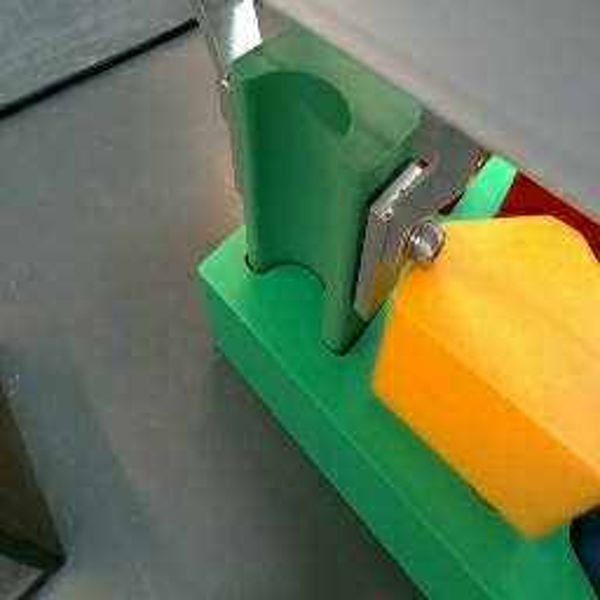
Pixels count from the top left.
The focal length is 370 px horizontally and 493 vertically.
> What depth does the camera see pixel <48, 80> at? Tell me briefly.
Pixel <48, 80> appears at a camera distance of 32.3 centimeters.
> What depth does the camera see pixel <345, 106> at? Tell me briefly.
Pixel <345, 106> appears at a camera distance of 11.4 centimeters.
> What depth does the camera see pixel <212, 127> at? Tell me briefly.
Pixel <212, 127> appears at a camera distance of 30.9 centimeters.
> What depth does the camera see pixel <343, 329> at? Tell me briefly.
Pixel <343, 329> appears at a camera distance of 14.2 centimeters.
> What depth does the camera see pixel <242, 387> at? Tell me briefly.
Pixel <242, 387> appears at a camera distance of 20.2 centimeters.
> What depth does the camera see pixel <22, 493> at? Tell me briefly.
Pixel <22, 493> appears at a camera distance of 15.5 centimeters.
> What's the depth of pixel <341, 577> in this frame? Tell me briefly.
The distance from the camera to pixel <341, 577> is 16.1 centimeters.
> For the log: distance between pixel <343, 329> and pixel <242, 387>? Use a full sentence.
Taking depth into account, pixel <343, 329> and pixel <242, 387> are 8.1 centimeters apart.
